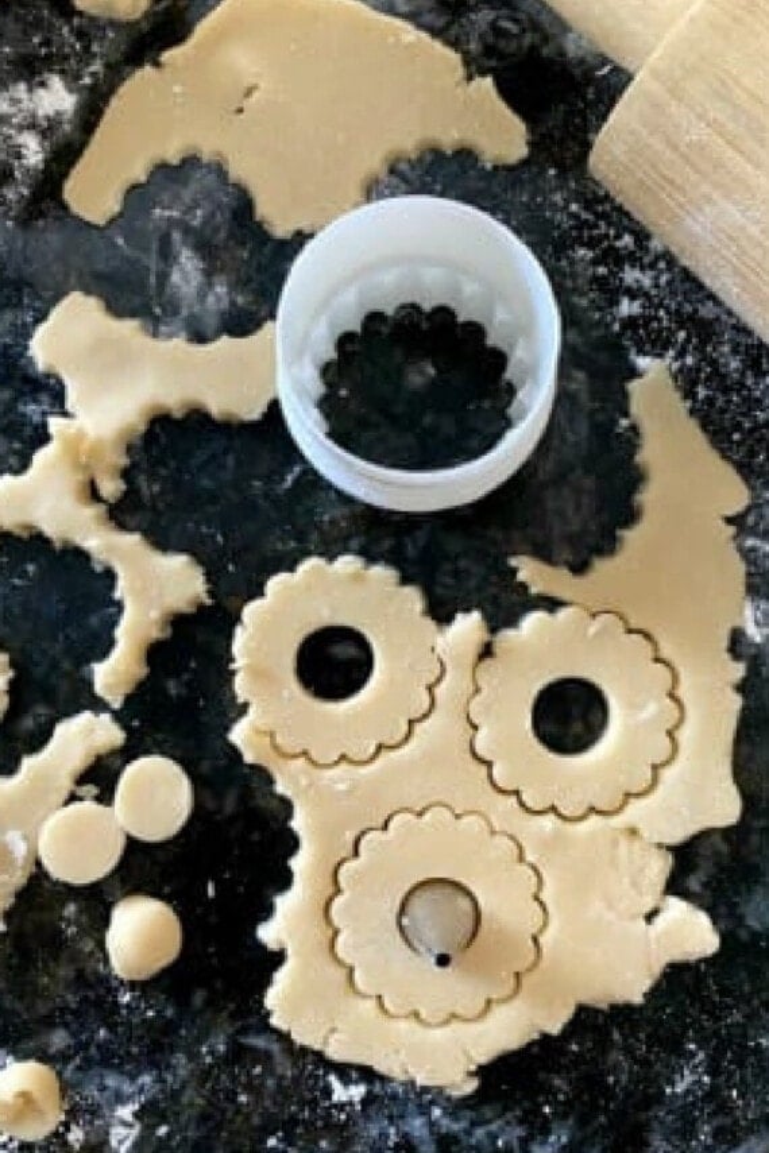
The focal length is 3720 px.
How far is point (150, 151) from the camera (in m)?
0.925
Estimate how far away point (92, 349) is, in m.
0.908
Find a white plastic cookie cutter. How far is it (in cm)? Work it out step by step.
Location: (428, 279)
Edges: (414, 196), (422, 511)
Size in pixels = sqrt((422 - 414)**2 + (511 - 196)**2) = 315 px
Physical size ~ 7.6 cm
Depth = focal length * physical size / size in pixels = 3720 * 7.6 / 315 = 89.8 cm
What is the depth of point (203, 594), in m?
0.892
